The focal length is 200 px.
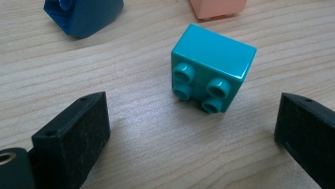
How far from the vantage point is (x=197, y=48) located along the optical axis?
0.086 metres

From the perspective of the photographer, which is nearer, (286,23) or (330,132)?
(330,132)

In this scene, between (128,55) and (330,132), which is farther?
(128,55)

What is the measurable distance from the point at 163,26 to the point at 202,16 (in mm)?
26

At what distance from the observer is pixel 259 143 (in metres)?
0.098

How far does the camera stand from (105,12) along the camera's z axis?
0.129m

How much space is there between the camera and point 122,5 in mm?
136

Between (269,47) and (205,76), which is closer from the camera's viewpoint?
(205,76)

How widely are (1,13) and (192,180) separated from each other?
0.168 metres

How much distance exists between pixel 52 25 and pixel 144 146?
105mm

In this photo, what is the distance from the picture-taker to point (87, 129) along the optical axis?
7.2cm

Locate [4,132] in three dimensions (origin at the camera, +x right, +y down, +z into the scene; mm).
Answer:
(-82, 19, 104)

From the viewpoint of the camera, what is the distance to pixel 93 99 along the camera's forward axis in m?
0.080

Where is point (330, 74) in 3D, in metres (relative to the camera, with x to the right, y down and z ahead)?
(0.096, -0.012, 0.116)

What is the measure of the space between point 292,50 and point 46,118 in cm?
14.8

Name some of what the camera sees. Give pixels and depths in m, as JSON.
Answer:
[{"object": "teal brick", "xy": [212, 73], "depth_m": 0.083}]

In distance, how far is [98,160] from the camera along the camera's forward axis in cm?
9.7

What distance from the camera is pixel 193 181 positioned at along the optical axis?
0.091m
